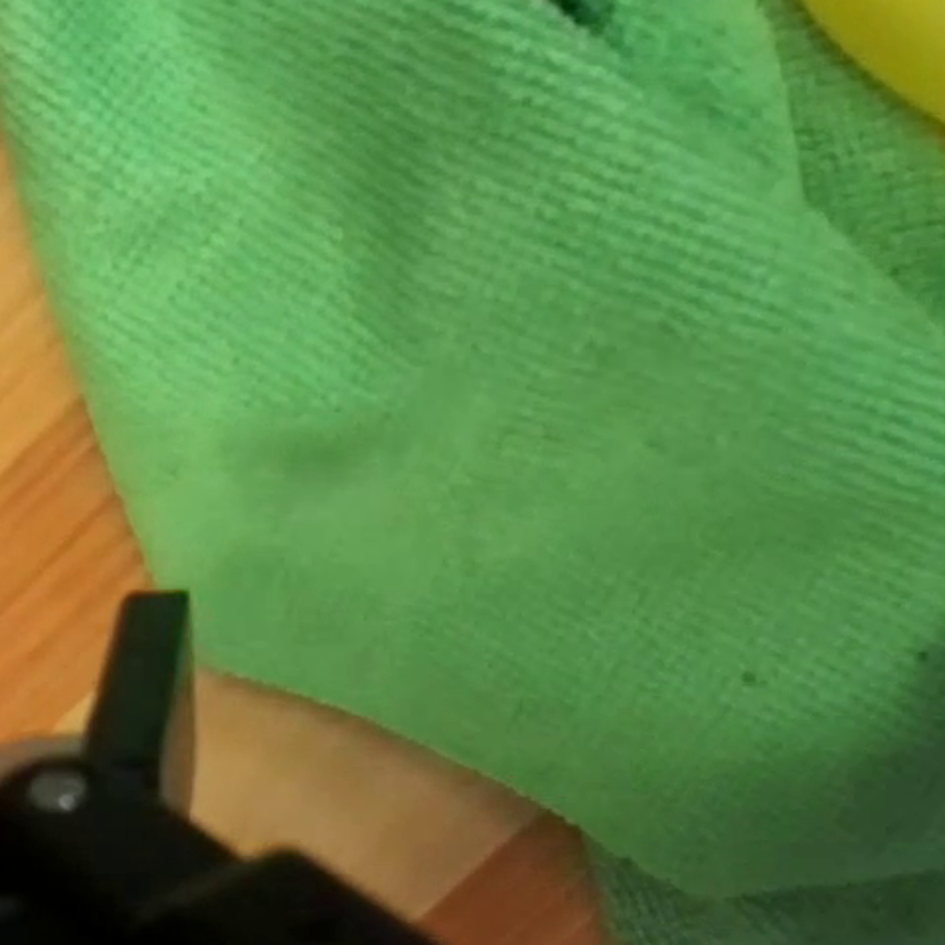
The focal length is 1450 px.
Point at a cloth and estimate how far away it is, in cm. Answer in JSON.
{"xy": [607, 392], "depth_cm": 17.2}
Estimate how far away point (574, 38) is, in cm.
16.4
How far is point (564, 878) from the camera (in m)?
0.22
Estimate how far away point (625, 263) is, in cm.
16.6
